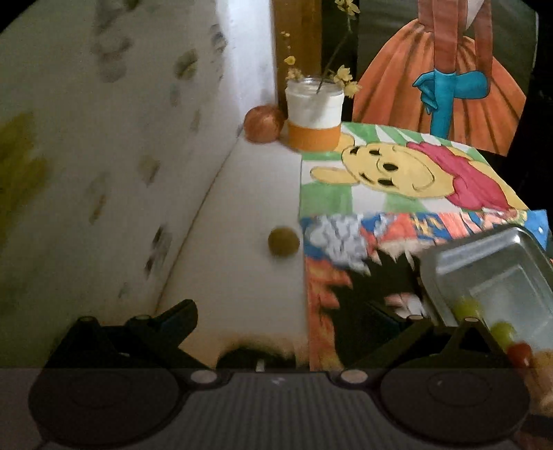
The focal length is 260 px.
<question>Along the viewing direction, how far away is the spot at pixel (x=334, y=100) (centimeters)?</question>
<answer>29.4</answer>
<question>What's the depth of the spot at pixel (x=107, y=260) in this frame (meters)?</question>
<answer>0.108</answer>
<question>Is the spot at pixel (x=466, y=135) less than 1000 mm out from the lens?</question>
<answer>yep</answer>
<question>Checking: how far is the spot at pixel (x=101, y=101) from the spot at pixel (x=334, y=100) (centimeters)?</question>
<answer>28.4</answer>
